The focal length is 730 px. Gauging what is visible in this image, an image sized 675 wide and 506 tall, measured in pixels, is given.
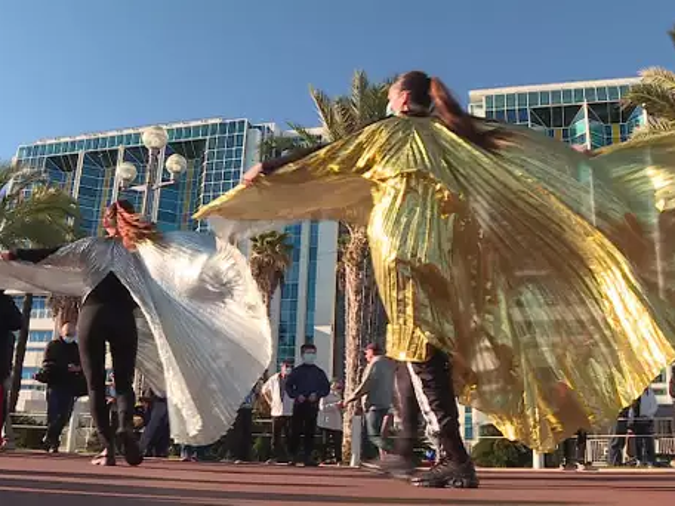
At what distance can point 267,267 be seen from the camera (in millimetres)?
30919

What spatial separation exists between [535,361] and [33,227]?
21182 mm

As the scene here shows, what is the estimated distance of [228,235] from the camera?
476 cm

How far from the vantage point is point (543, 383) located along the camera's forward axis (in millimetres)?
3969

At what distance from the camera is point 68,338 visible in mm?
9915

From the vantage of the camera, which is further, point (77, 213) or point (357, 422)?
point (77, 213)

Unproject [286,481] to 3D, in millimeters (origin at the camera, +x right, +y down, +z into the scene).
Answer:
(-273, 1230, 3936)

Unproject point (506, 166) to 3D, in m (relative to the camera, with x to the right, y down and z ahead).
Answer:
(0.92, -0.47, 3.93)

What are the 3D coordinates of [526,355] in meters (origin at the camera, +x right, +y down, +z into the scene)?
(1.06, 0.58, 4.04)

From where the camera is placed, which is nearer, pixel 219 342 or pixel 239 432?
pixel 219 342

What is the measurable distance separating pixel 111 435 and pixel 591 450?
13.5 m

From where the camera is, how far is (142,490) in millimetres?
3015

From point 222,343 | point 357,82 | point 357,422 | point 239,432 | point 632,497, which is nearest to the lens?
point 632,497

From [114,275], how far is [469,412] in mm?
35744

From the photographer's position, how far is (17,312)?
7.00 meters

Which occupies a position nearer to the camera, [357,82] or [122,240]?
[122,240]

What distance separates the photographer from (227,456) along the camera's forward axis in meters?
13.2

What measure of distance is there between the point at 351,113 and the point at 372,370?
41.3 ft

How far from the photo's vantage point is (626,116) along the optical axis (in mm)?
50271

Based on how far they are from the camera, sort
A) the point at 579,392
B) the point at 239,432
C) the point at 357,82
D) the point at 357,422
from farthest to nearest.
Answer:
the point at 357,82 → the point at 239,432 → the point at 357,422 → the point at 579,392

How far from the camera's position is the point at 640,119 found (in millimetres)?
51599

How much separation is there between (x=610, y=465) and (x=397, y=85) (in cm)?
1186

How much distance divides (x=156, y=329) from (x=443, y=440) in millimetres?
2616
